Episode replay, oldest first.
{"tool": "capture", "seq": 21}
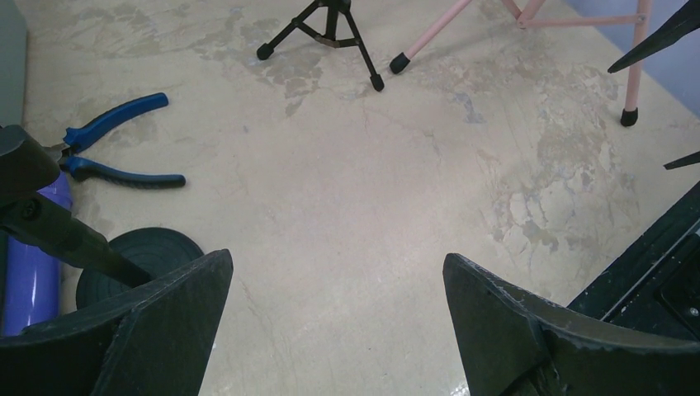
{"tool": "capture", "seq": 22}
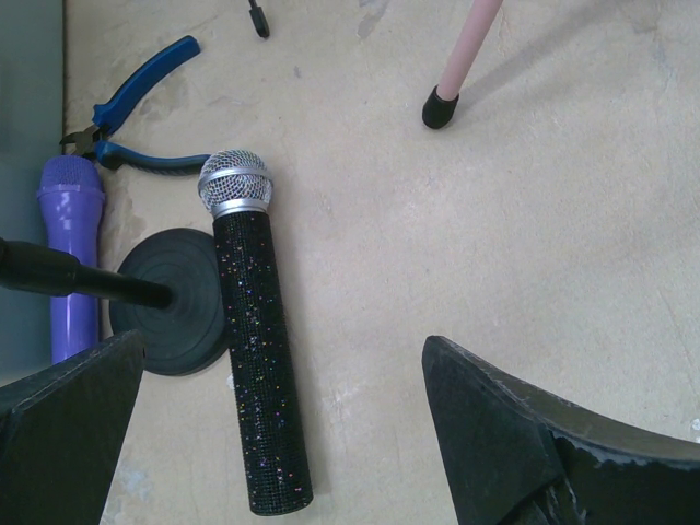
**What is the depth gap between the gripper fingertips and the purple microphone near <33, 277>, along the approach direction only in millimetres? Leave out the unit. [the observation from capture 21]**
64

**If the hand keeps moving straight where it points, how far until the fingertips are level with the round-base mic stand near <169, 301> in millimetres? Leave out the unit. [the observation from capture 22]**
123

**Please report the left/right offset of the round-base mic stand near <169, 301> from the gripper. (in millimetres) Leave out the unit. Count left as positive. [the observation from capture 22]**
90

